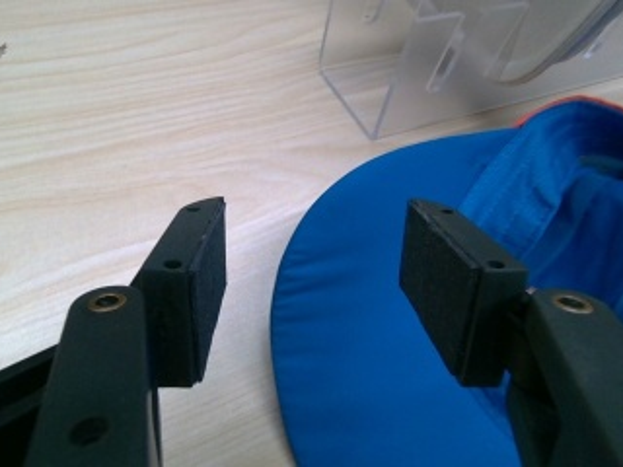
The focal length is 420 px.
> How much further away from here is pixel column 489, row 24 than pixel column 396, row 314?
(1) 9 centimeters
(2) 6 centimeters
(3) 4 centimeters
3
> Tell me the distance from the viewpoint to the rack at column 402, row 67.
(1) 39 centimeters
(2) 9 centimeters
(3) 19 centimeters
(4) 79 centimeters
3
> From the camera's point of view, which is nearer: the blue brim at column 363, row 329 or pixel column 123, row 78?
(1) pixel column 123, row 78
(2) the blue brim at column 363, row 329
2
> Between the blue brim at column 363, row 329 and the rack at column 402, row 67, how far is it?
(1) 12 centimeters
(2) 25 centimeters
1
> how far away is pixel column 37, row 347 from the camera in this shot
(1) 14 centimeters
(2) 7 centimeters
1
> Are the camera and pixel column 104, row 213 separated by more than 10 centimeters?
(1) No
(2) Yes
2
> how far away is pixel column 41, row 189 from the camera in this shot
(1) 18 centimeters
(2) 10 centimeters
1
